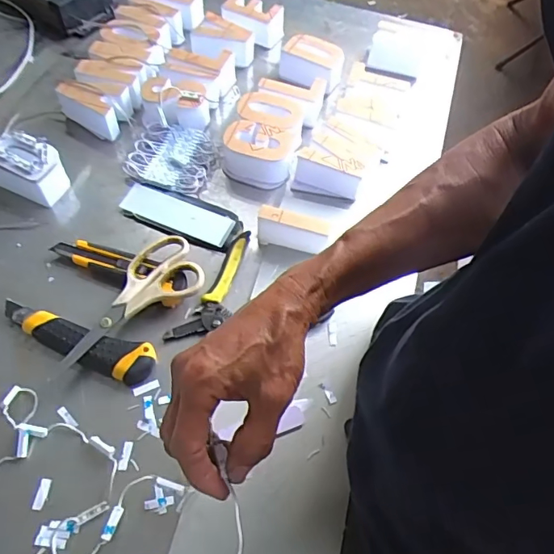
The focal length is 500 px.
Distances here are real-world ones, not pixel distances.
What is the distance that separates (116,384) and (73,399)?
0.042 m

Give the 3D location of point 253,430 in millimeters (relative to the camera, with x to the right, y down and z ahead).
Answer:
(-14, 95, 311)

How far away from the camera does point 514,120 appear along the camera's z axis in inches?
14.75

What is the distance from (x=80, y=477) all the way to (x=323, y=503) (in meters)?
0.217

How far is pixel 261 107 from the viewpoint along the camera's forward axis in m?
0.644

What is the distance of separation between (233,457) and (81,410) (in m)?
0.225

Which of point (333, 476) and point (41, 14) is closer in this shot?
point (333, 476)

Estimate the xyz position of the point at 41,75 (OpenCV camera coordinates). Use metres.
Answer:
(-0.333, -0.285, 0.708)

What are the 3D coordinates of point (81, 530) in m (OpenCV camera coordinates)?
(-0.165, 0.215, 0.424)

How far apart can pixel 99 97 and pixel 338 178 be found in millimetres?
319

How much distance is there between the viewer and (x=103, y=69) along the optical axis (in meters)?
0.653

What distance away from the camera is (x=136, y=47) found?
685mm

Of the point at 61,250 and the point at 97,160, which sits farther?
the point at 97,160

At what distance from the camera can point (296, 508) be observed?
441 mm

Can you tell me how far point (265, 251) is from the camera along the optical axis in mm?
583

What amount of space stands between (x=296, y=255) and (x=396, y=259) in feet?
0.744

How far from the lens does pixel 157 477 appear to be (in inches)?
17.28

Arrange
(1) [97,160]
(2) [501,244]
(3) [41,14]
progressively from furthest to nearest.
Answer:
1. (3) [41,14]
2. (1) [97,160]
3. (2) [501,244]

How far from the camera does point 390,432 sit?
0.319m

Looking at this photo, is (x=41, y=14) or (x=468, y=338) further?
(x=41, y=14)

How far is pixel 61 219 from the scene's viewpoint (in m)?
0.593

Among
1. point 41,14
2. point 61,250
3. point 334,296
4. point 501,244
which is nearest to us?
point 501,244

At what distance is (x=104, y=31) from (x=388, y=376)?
62.4cm
